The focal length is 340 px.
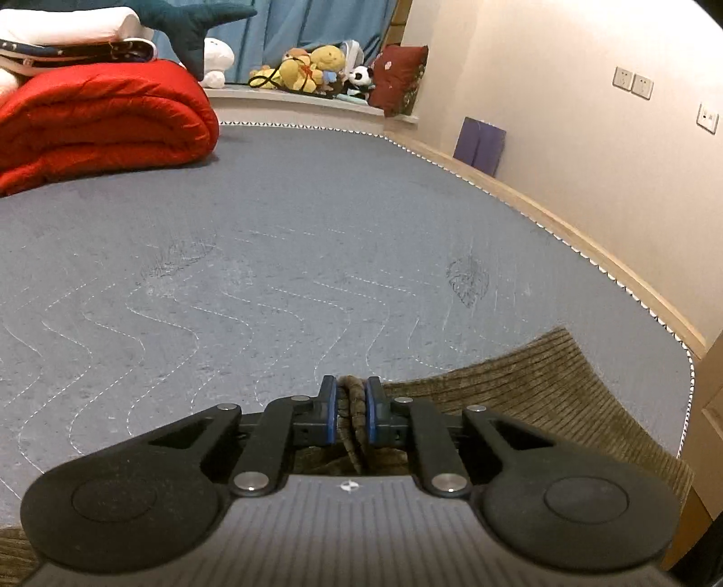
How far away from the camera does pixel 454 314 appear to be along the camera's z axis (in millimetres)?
444

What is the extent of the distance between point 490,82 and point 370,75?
0.655 m

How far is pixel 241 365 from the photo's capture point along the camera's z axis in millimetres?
297

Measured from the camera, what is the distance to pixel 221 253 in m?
0.433

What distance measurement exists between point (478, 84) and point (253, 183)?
1566mm

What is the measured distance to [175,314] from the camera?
32.4 centimetres

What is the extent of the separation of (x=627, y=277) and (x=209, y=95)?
1.575 m

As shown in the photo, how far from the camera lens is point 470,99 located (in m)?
1.577

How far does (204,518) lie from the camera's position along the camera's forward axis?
0.049m

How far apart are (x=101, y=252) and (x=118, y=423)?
28.5 centimetres

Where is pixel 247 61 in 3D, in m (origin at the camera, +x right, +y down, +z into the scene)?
(-0.680, -1.529, 1.605)

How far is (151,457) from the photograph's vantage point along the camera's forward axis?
64mm

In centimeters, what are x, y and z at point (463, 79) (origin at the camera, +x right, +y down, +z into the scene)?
(61.3, -132.8, 157.2)

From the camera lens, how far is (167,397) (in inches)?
9.69

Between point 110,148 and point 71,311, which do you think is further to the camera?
point 110,148

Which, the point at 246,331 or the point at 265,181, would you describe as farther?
the point at 265,181

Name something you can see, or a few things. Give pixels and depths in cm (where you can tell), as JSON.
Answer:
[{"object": "rolled red quilt", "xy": [104, 122], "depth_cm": 51.9}, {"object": "pants", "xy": [520, 384]}, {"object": "red cushion", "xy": [398, 77], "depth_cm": 143.1}, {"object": "grey-blue mattress", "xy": [316, 235], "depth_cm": 53.2}]

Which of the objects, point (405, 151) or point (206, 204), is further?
point (405, 151)
